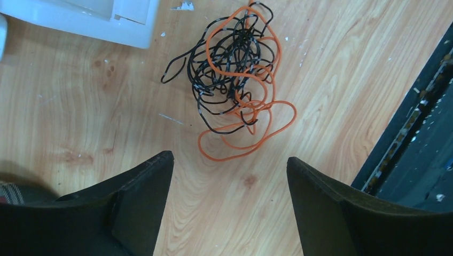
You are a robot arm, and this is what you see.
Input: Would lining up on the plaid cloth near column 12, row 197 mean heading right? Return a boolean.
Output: false
